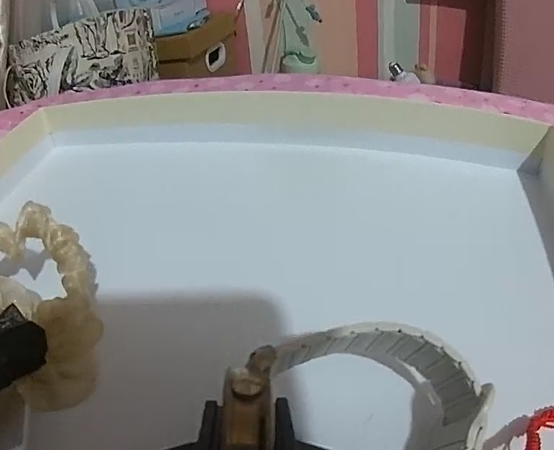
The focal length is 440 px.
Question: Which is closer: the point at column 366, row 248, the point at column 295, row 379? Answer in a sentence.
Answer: That would be the point at column 295, row 379.

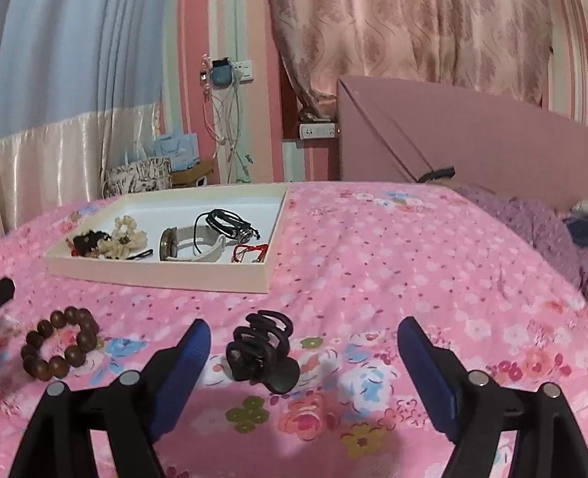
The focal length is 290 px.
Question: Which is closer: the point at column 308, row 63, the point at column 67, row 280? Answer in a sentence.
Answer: That would be the point at column 67, row 280.

